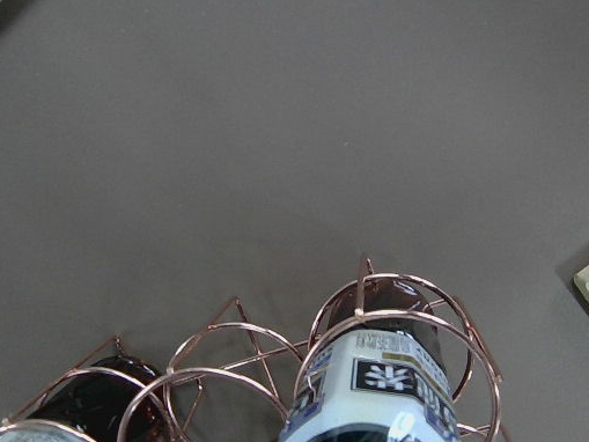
- How far back from pixel <376, 437> is pixel <105, 61> along the optical axis? Answer in a sentence.
- The depth offset of pixel <105, 61> relative to pixel <376, 437> is 16.3 cm.
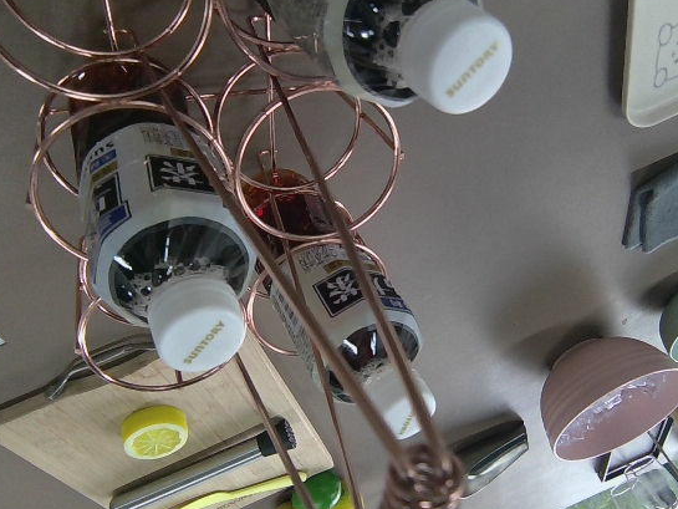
- How far back from pixel <595, 168> is pixel <477, 316> along the optical axis? Answer in a sentence.
- The depth offset of pixel <477, 316> relative to pixel <595, 168> is 10.7 cm.
